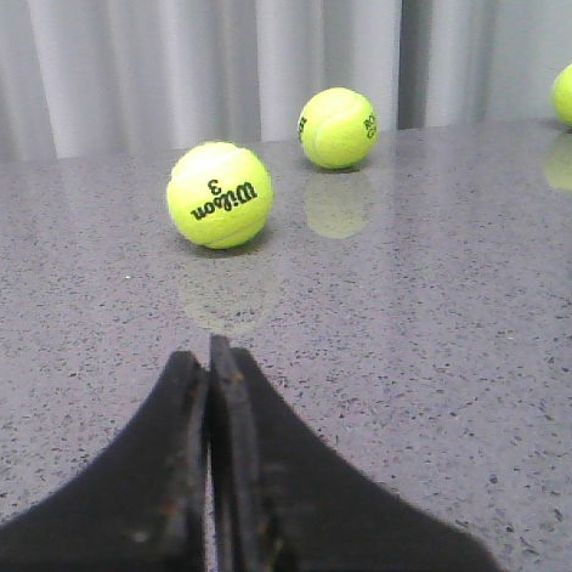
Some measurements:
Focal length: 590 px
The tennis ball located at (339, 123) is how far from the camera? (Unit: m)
0.491 m or so.

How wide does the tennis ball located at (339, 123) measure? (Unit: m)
0.065 m or so.

